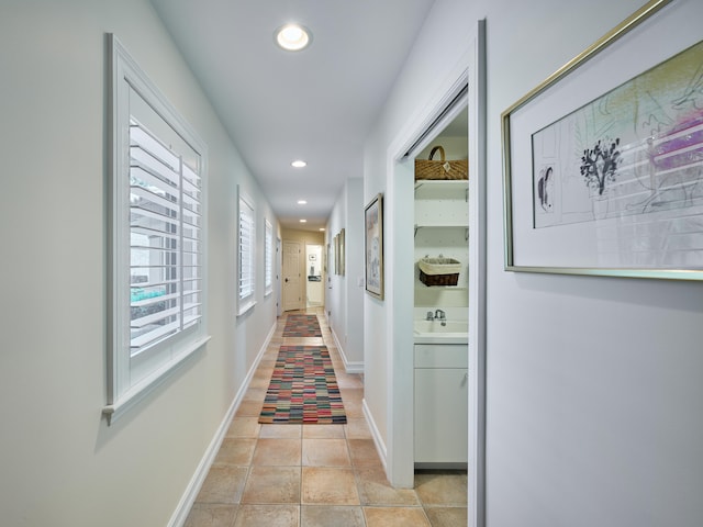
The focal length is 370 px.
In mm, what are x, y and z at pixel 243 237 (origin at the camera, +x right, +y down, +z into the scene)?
(-1174, -280, 4016)

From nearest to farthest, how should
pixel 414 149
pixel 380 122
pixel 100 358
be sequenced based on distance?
pixel 100 358 → pixel 414 149 → pixel 380 122

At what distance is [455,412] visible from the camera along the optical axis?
2.37 meters

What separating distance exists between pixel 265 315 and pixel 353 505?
4123mm

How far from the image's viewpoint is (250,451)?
2.70 meters

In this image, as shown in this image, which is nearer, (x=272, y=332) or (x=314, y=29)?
(x=314, y=29)

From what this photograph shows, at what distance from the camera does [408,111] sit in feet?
6.57

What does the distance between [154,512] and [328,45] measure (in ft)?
7.58

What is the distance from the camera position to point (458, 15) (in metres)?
1.33

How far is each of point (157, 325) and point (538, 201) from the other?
1.62 metres

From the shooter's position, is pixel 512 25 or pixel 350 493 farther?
pixel 350 493

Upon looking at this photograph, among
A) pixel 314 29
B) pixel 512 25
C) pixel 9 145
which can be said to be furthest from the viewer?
pixel 314 29

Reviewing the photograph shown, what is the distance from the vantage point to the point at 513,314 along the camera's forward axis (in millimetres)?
972

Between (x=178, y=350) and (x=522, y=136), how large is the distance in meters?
1.81

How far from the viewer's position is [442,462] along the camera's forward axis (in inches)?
93.7

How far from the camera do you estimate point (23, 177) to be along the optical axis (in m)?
0.86

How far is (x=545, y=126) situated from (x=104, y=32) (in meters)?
1.38

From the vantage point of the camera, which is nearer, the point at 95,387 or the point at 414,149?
the point at 95,387

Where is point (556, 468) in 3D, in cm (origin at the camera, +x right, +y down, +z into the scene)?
(45, 45, 81)

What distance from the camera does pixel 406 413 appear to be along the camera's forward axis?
2.27 m

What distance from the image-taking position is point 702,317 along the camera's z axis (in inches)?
20.2

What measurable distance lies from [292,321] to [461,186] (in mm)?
7087

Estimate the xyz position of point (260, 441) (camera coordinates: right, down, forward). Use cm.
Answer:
(-70, 138, 286)
